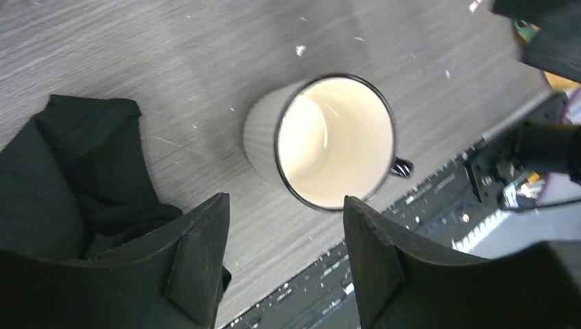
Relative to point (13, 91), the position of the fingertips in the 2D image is lower.
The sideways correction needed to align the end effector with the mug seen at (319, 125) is 29 millimeters to the right.
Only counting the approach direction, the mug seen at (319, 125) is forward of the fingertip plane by 122 millimeters.
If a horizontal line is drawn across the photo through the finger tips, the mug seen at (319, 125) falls above it.
